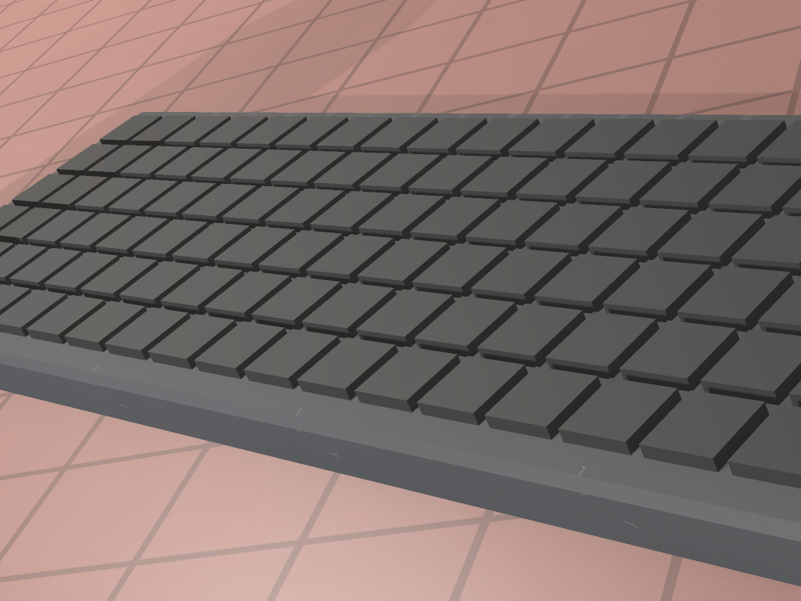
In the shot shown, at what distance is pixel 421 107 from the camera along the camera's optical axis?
53.4 cm

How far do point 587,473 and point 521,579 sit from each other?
2.3cm

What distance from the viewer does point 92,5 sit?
825 millimetres

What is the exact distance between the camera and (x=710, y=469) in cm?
29.0

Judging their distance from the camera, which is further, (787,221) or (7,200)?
(7,200)

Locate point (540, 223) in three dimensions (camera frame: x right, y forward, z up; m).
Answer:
(0.032, 0.393, 0.017)

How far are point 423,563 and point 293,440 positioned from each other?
0.175ft

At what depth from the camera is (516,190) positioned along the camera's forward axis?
1.359 ft

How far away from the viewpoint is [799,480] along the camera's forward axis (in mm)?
276

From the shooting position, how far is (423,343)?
36.5 cm

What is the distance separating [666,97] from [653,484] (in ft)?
0.65

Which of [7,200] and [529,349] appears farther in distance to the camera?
[7,200]

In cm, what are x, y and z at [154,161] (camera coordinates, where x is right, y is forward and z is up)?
(-7.6, 53.3, 4.3)

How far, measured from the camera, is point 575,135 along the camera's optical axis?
1.398ft

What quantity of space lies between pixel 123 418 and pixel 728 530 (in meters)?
0.18

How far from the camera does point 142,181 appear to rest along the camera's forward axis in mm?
523

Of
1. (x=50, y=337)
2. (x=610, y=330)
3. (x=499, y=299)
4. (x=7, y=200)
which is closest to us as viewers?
(x=610, y=330)

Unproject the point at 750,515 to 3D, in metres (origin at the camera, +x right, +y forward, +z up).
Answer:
(0.056, 0.276, -0.034)

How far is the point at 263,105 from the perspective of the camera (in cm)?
59.6

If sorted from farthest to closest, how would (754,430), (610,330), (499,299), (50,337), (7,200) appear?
1. (7,200)
2. (50,337)
3. (499,299)
4. (610,330)
5. (754,430)

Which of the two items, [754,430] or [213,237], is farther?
[213,237]

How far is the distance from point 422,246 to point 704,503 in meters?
0.14

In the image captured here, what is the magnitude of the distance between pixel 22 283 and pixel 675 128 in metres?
0.19
